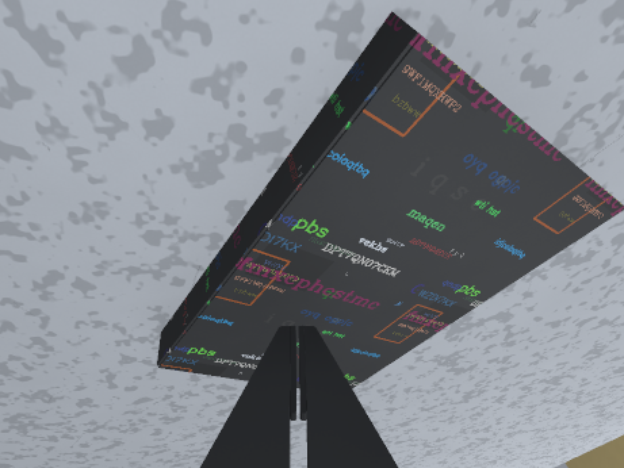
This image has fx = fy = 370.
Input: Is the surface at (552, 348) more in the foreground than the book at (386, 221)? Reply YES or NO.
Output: NO
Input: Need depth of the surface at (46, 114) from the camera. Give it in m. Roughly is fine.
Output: About 0.10 m.
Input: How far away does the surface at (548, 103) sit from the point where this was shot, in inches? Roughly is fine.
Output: That's 5 in.
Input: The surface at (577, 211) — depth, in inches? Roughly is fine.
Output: It's roughly 6 in from the lens.
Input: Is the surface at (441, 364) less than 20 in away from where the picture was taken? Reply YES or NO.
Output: YES
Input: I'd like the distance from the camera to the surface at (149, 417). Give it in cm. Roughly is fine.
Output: The camera is 26 cm from the surface at (149, 417).
